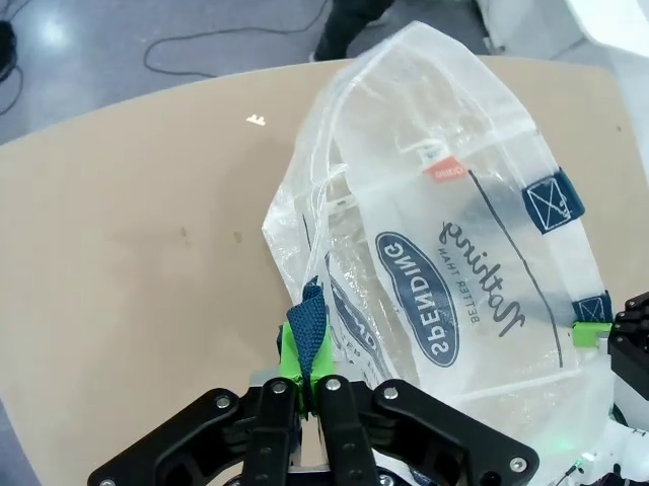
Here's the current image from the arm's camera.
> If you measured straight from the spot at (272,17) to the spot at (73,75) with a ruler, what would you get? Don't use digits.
Eight hundred sixty-seven millimetres
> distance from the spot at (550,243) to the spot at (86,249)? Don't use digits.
Four hundred forty-two millimetres
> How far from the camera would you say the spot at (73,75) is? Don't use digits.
One thousand one hundred thirty-six millimetres
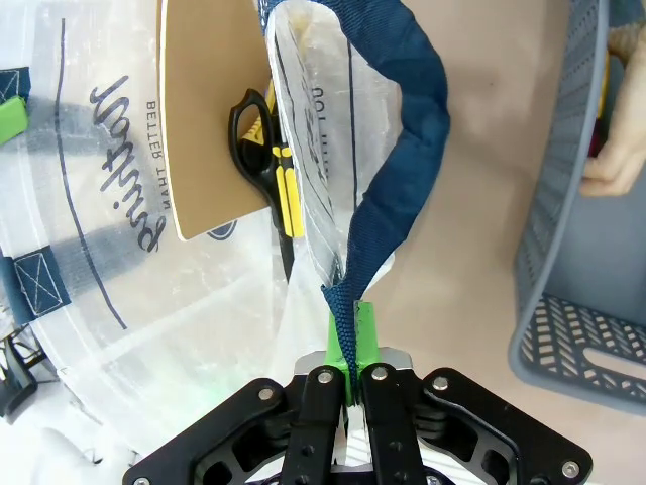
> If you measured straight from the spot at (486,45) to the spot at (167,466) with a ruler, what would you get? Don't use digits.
Three hundred forty-five millimetres
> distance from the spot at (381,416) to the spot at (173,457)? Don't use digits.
Fifty-five millimetres
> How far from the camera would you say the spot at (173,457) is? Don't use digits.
Seventy-six millimetres
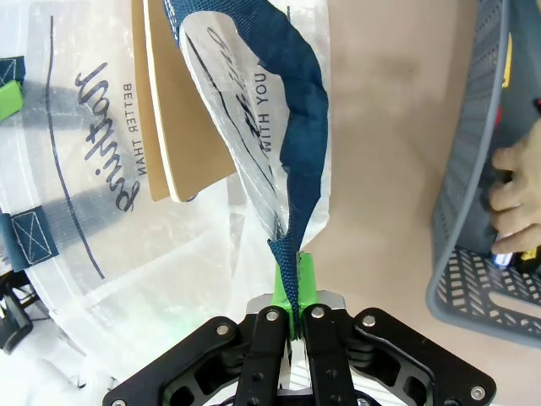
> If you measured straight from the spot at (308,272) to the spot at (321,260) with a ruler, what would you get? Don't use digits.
Two hundred fourteen millimetres
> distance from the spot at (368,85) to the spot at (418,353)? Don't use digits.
Two hundred seventy-one millimetres
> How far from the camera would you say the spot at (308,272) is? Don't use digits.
One hundred thirty-three millimetres
